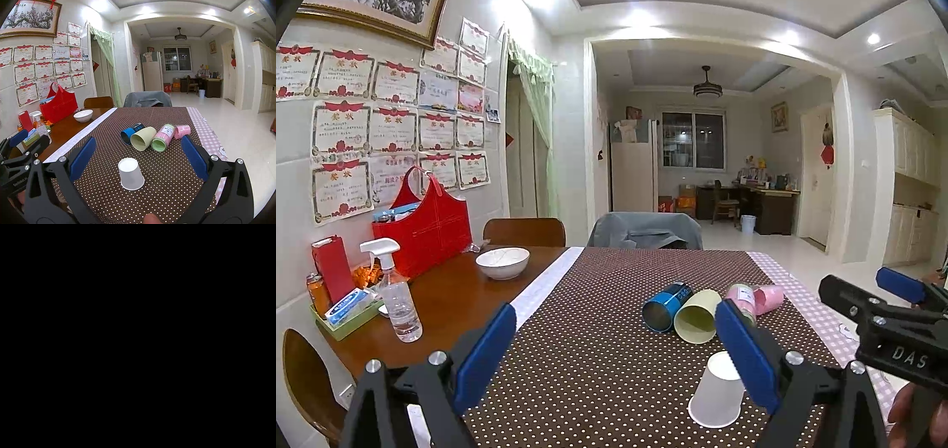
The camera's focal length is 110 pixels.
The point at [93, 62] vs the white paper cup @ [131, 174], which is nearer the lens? the white paper cup @ [131, 174]
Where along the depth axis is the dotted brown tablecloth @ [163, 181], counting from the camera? roughly 0.26 metres
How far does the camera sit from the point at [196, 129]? roughly 0.50 metres
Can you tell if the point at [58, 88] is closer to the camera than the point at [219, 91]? yes
